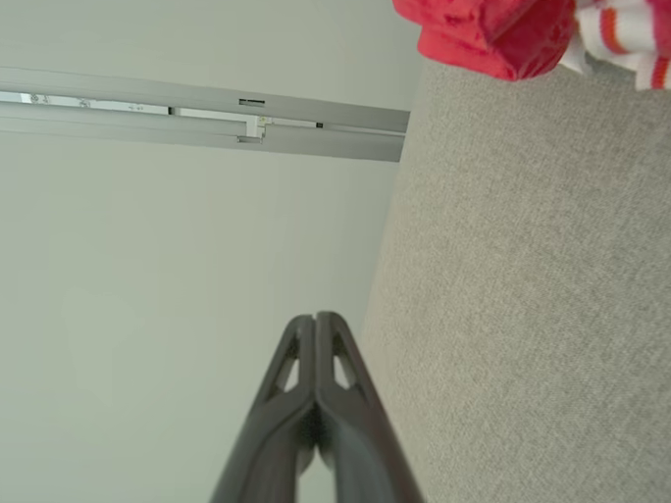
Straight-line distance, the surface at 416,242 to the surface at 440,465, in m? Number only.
0.148

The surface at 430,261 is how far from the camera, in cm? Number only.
31.6

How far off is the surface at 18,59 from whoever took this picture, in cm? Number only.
59.3

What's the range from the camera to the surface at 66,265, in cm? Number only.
72.6

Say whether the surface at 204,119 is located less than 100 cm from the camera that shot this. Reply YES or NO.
YES

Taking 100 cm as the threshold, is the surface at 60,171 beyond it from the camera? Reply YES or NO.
NO

